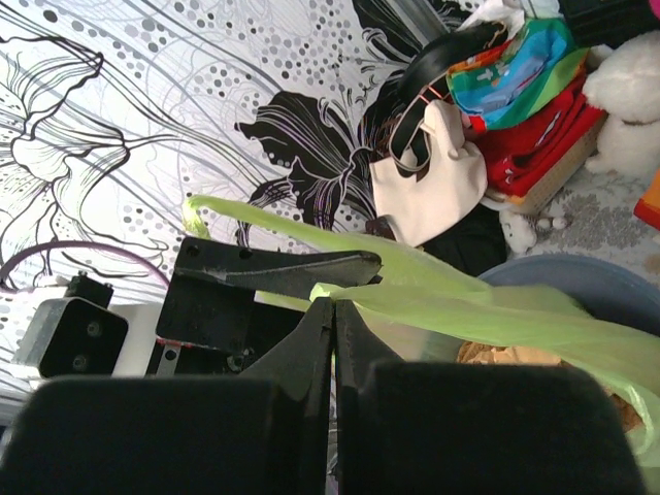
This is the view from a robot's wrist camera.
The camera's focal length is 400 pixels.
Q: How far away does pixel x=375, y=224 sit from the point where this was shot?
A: 85.8 cm.
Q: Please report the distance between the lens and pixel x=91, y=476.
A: 2.9 cm.
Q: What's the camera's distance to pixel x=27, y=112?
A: 59.9 cm.
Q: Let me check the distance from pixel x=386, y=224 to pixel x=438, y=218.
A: 12.5 cm.
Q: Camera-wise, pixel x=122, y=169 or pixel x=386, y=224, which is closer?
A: Pixel x=122, y=169.
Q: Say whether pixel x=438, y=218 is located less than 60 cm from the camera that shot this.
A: No.
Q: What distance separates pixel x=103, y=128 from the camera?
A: 65.1 cm.
